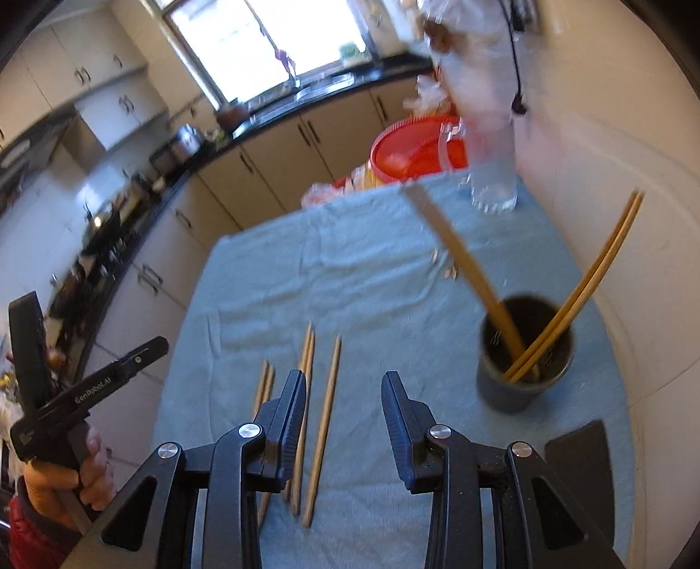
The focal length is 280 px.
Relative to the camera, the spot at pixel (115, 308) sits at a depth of 31.2 inches.
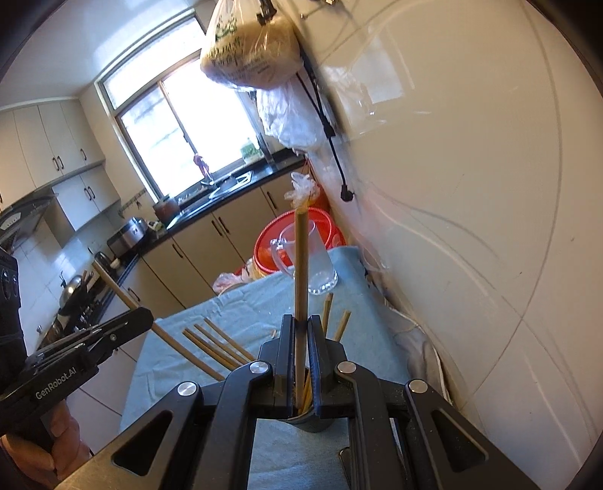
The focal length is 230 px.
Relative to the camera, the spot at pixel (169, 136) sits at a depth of 67.5 inches.
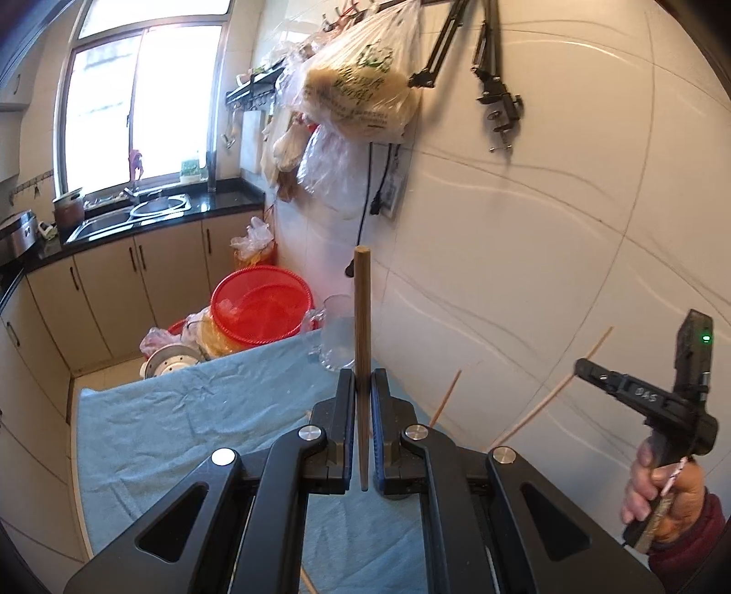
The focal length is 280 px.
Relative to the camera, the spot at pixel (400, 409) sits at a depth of 3.6 inches.
